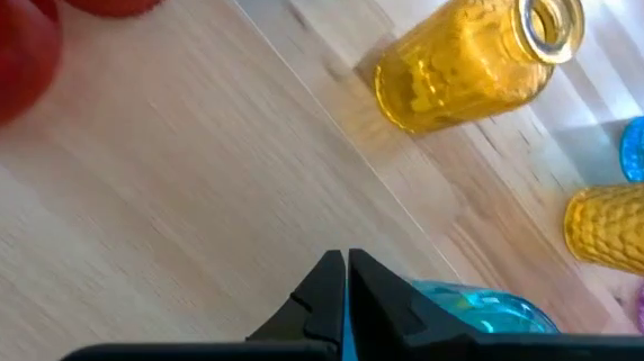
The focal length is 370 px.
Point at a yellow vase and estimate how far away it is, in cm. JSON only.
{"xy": [615, 214], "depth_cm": 24.7}
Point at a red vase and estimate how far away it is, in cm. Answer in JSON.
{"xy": [2, 33], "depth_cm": 10.0}
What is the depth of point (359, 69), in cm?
22.3
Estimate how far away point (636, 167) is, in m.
0.291
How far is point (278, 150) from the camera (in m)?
0.163
